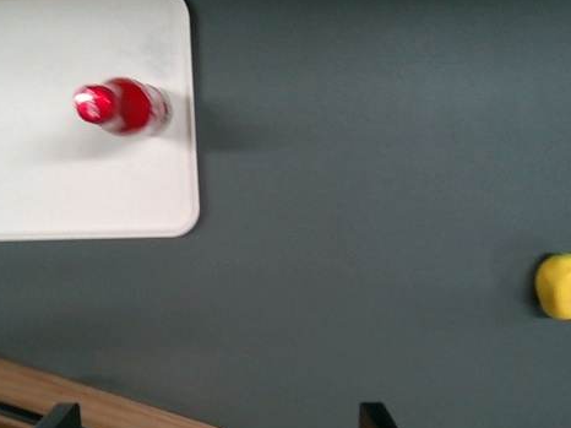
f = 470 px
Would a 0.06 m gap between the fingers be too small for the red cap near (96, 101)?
nope
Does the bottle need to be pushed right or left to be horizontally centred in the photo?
right
